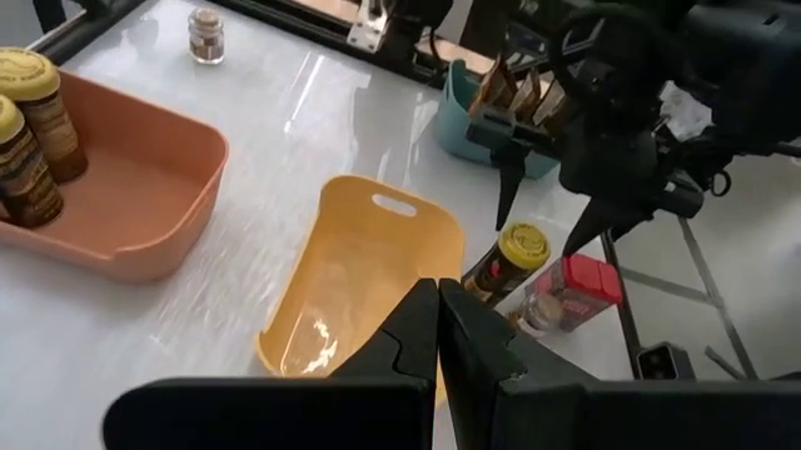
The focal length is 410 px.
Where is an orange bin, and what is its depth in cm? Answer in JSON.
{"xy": [127, 229], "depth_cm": 36.5}
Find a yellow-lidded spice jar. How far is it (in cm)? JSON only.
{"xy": [29, 74], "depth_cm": 29.9}
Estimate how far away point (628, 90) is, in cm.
26.5
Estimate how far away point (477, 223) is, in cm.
52.9
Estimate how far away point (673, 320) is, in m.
1.85
